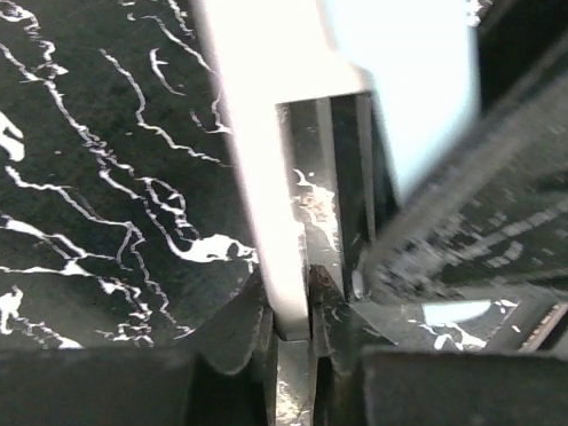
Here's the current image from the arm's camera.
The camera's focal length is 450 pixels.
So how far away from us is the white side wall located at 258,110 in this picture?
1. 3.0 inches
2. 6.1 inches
1
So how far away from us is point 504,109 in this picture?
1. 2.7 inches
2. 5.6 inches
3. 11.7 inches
1
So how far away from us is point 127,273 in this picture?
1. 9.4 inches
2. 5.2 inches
1
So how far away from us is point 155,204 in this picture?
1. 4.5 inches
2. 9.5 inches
2
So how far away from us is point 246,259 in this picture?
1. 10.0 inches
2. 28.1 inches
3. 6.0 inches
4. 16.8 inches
1
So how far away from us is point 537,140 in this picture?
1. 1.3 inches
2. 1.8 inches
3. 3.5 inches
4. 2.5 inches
4
